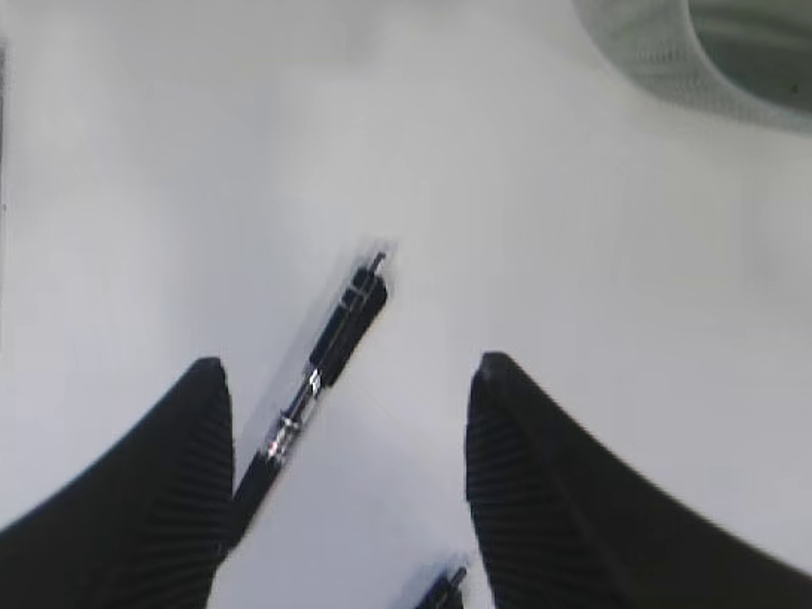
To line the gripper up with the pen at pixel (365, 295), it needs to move 10 millimeters right.
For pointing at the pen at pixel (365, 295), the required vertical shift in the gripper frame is down.
